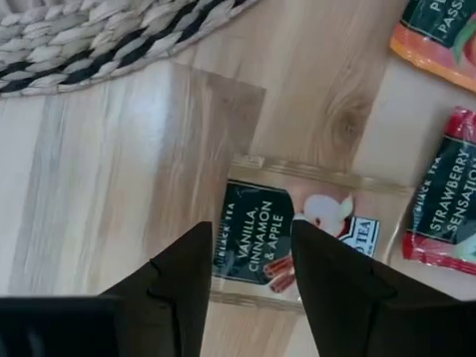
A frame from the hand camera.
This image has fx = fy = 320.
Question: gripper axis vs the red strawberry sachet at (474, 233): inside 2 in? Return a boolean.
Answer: false

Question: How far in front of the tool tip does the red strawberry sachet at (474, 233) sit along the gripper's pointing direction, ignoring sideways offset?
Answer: 1.0 in

